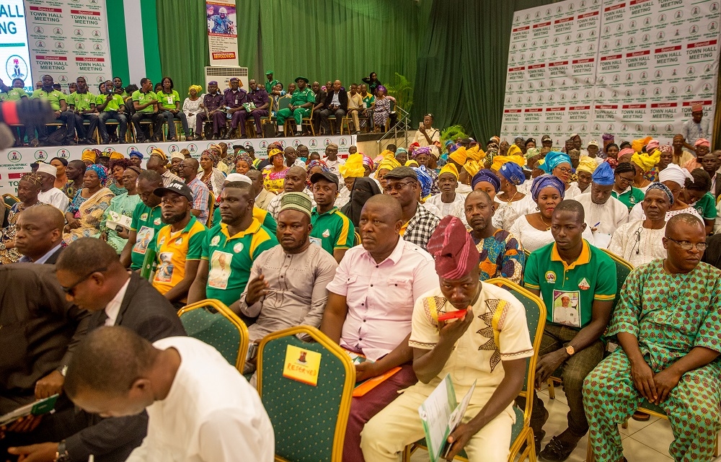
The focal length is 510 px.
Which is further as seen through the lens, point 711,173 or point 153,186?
point 711,173

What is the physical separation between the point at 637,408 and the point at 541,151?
28.7 ft

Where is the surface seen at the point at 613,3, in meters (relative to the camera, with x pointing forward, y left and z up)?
(12.14, -6.00, 5.38)

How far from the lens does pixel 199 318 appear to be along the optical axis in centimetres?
229

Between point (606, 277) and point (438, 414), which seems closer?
point (438, 414)

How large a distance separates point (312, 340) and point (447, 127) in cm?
1579

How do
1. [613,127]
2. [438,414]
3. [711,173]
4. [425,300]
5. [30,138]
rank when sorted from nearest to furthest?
1. [438,414]
2. [425,300]
3. [711,173]
4. [30,138]
5. [613,127]

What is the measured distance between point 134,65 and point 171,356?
14.0 metres

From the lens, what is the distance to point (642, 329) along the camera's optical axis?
2568mm

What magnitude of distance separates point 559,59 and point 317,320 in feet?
42.9

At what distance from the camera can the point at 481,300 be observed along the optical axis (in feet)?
6.90

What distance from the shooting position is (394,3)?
18.4m

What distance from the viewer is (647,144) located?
401 inches

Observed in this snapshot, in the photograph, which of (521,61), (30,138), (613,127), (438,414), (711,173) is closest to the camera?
(438,414)

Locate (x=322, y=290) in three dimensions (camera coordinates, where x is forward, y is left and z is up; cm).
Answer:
(276, 20, -32)

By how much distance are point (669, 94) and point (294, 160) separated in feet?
27.2

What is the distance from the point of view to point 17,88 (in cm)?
1073

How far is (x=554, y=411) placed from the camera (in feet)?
10.8

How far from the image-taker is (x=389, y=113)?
599 inches

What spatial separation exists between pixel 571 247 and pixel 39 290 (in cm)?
257

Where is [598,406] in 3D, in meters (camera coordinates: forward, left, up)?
(2.44, -1.13, -0.83)

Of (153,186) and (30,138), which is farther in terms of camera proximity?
(30,138)

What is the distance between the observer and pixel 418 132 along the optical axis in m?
13.5
